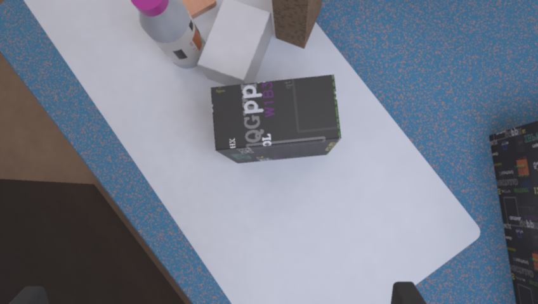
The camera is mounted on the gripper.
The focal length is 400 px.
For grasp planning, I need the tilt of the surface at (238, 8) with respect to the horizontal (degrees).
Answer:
0
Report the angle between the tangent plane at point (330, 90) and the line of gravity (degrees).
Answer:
90
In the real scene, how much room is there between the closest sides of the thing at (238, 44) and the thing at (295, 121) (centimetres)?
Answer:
2.7
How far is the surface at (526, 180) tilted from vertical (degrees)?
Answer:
0
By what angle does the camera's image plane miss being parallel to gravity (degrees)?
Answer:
83
